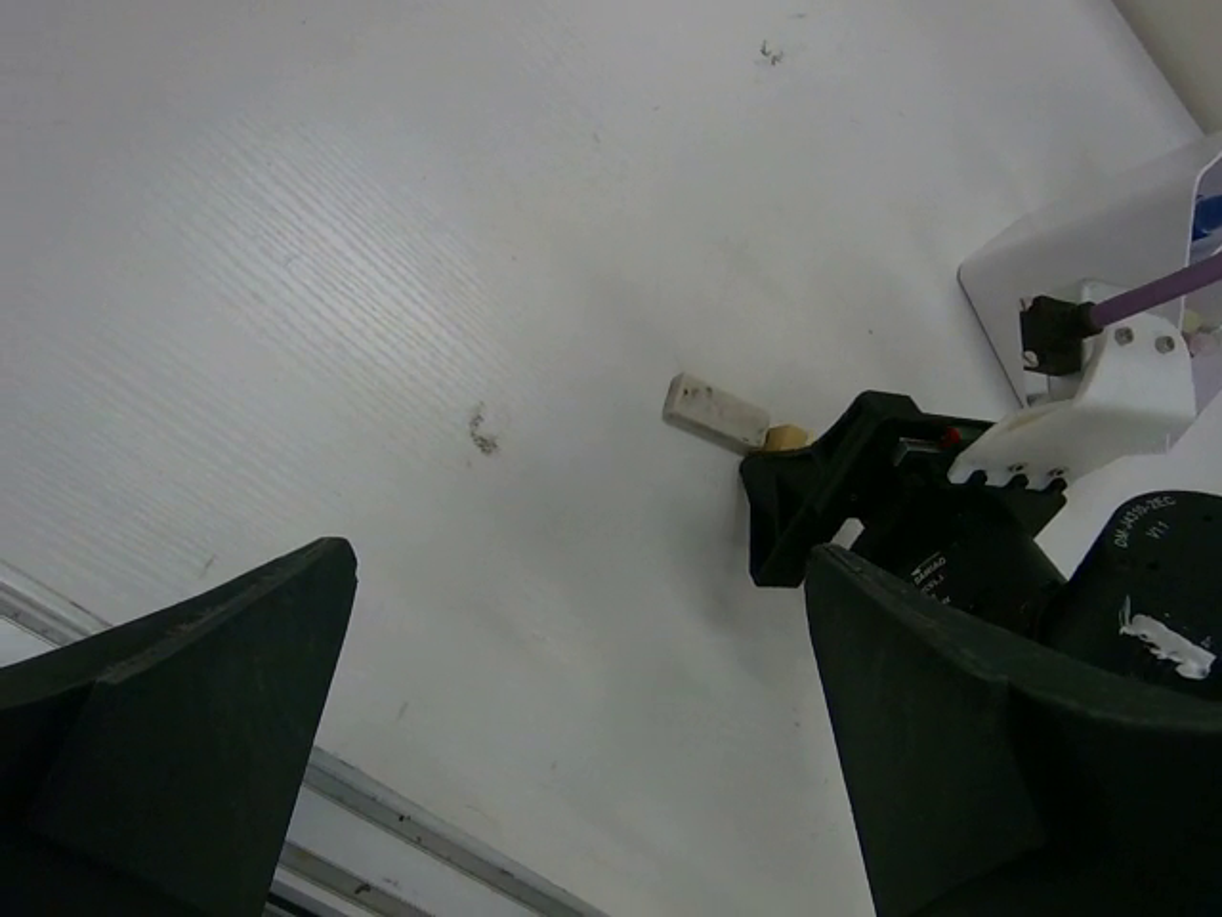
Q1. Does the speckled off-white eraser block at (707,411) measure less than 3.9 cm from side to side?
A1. Yep.

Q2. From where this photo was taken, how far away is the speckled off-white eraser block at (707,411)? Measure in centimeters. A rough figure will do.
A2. Approx. 36 cm.

